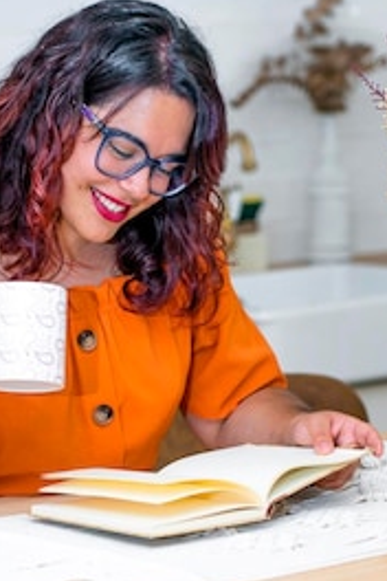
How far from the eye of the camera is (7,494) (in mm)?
2666

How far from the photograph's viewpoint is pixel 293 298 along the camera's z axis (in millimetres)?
4610

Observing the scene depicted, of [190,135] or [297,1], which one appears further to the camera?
[297,1]

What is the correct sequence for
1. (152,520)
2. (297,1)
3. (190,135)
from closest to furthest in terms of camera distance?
(152,520)
(190,135)
(297,1)

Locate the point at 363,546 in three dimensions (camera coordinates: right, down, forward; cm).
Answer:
(17, 25, 219)

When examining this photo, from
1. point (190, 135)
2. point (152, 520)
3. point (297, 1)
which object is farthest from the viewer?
point (297, 1)

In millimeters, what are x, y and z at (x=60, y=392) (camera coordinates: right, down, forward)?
(-158, 122, 2650)

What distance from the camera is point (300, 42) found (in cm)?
476

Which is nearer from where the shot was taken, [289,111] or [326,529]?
[326,529]

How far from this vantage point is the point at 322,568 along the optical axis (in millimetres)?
2113

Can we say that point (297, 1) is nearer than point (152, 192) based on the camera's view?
No

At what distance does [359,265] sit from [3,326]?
8.30ft

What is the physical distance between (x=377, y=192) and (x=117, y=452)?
2320 millimetres

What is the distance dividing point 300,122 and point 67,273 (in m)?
2.14

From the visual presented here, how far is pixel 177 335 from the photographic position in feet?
9.18

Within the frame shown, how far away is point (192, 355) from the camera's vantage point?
2883 millimetres

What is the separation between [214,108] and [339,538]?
0.64 meters

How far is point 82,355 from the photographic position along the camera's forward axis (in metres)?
2.66

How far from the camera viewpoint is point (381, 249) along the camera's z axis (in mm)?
4939

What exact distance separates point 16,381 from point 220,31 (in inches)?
97.8

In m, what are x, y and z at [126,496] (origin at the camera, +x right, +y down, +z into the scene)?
(-0.07, 0.21, 2.27)

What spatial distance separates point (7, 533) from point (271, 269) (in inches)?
96.4

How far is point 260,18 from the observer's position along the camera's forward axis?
15.5ft
